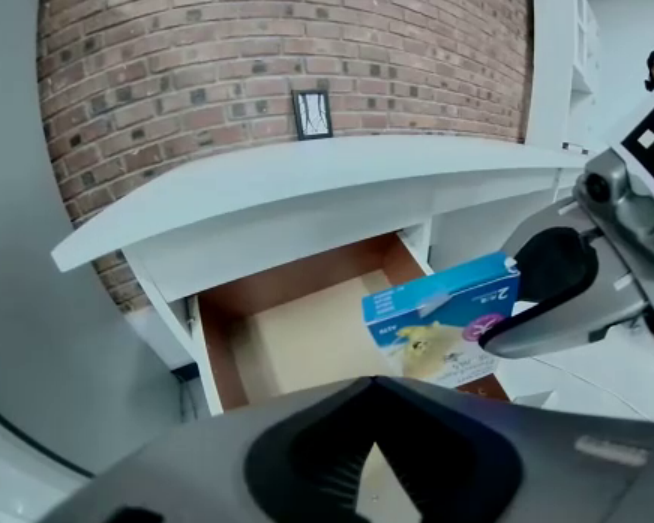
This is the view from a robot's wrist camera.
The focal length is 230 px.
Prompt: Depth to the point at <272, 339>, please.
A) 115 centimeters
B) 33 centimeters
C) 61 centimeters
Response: B)

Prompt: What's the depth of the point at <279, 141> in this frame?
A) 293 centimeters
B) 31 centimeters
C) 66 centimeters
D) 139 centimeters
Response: C)

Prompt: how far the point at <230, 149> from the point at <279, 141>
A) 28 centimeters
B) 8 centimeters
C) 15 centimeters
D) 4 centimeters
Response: C)

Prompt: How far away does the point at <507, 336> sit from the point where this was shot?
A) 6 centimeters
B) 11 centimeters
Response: B)

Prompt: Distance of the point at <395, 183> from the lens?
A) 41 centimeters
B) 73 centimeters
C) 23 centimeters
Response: C)

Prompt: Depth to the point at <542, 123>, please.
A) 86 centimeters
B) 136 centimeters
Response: A)

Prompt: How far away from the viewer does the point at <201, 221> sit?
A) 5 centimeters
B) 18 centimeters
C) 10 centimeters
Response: B)

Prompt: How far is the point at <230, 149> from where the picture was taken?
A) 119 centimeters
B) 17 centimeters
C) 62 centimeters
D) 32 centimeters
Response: C)

